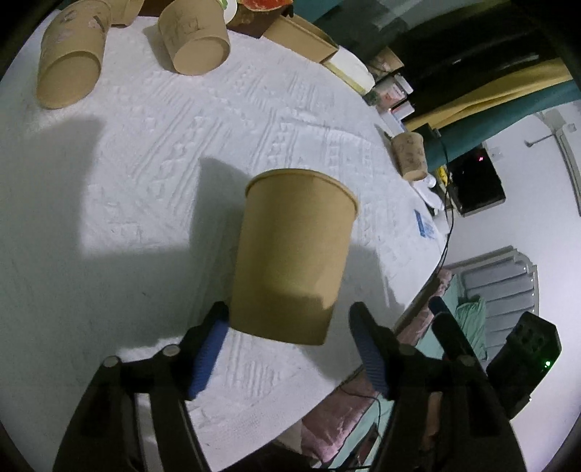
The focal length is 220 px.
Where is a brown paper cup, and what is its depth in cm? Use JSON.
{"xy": [299, 215], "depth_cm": 10.0}
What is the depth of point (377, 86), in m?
0.458
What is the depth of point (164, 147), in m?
0.125
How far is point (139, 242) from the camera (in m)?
0.104
